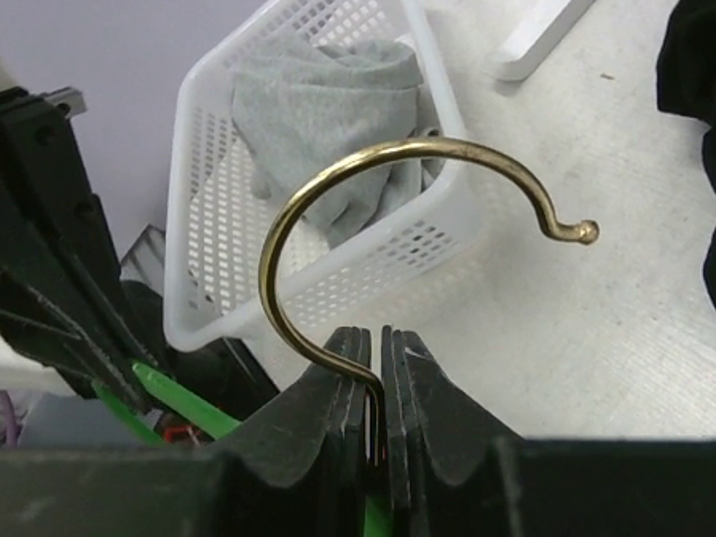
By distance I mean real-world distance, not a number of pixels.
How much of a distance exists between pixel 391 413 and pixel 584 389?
29.9 cm

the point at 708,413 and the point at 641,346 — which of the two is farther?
the point at 641,346

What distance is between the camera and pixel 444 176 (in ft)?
1.188

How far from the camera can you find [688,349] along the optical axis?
13.30 inches

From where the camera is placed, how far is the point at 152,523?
0.103 feet

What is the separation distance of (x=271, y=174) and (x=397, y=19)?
0.695 feet

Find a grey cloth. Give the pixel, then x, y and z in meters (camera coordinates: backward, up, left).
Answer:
(335,113), at (-0.484, 0.120, 0.017)

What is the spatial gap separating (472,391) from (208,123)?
1.286 feet

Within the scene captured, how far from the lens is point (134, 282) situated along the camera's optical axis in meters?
0.496

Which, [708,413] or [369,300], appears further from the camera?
[369,300]

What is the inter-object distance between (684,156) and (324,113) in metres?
0.258

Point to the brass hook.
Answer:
(421,148)

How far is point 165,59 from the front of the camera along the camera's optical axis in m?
0.697

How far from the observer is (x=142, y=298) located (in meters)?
0.485

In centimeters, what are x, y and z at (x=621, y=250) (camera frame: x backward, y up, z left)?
(-38.7, 1.1, -16.5)

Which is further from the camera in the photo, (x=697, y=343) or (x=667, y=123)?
(x=667, y=123)

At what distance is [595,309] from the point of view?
381 millimetres

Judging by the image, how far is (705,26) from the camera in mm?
314

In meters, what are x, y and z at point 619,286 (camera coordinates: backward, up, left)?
(-0.378, -0.011, -0.160)
